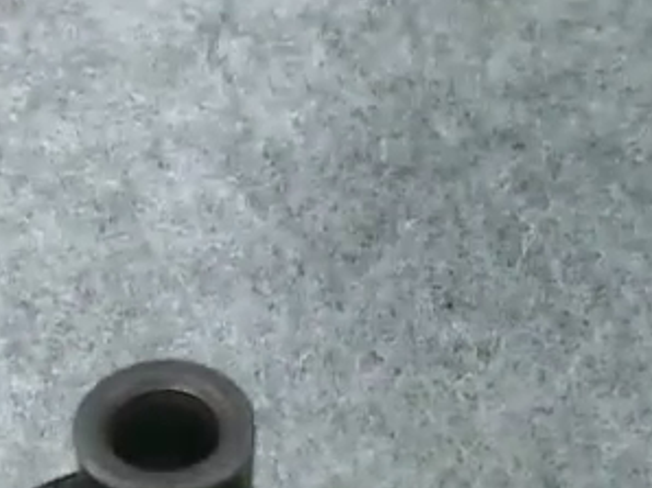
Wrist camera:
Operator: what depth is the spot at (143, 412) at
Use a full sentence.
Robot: From the viewpoint of this photo, the spot at (143, 412) is 0.103 metres away.
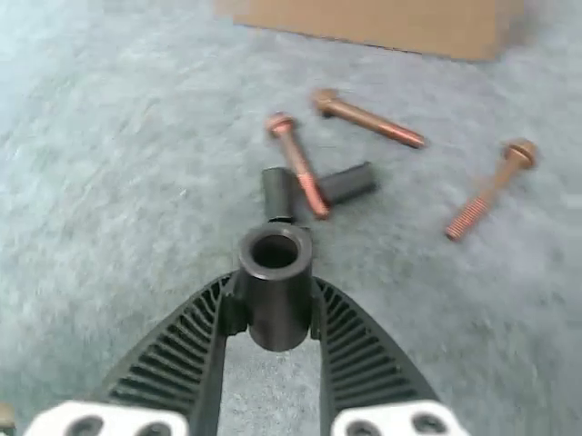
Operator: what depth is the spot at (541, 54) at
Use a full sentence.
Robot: From the viewpoint of this photo, the spot at (541, 54) is 0.284 metres away.
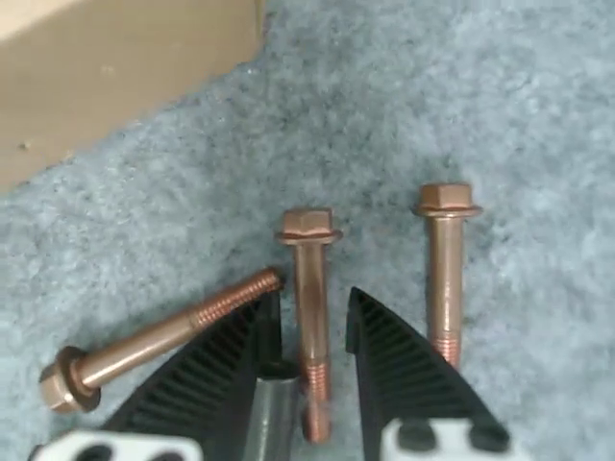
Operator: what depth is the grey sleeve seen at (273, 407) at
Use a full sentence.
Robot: From the viewpoint of this photo, the grey sleeve seen at (273, 407) is 0.129 metres away.
